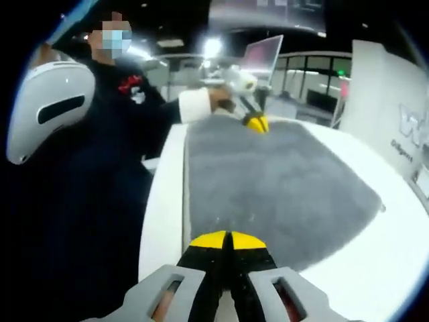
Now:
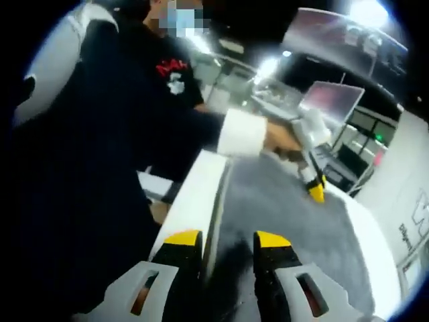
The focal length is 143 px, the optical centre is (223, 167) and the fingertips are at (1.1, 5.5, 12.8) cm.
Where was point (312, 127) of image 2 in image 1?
[231, 77]
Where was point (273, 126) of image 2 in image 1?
[212, 91]
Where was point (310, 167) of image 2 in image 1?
[239, 107]
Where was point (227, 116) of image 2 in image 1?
[180, 98]
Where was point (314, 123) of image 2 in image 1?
[231, 73]
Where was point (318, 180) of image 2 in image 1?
[251, 115]
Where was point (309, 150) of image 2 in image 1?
[239, 96]
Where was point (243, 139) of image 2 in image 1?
[194, 108]
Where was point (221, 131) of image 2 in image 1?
[179, 109]
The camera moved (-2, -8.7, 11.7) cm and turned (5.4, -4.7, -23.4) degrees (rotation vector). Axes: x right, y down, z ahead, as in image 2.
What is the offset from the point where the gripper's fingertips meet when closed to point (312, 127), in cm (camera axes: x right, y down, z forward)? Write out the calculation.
Match in image 1: (231, 77)
Lens distortion: too large to triangulate
Depth ≈ 21.2 cm
Right of the camera ≈ 16.0 cm
Down from the camera ≈ -7.0 cm
From the fingertips = (right, down, depth) − fingertips = (16.0, -7.0, 21.2) − (1.1, 5.5, 12.8) = (14.9, -12.5, 8.4) cm
Between the fingers? no
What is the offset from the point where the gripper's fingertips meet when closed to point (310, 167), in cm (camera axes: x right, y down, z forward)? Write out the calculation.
Match in image 1: (239, 107)
Lens distortion: too large to triangulate
Depth ≈ 24.5 cm
Right of the camera ≈ 17.3 cm
Down from the camera ≈ 0.1 cm
From the fingertips = (right, down, depth) − fingertips = (17.3, 0.1, 24.5) − (1.1, 5.5, 12.8) = (16.2, -5.4, 11.7) cm
Between the fingers? no
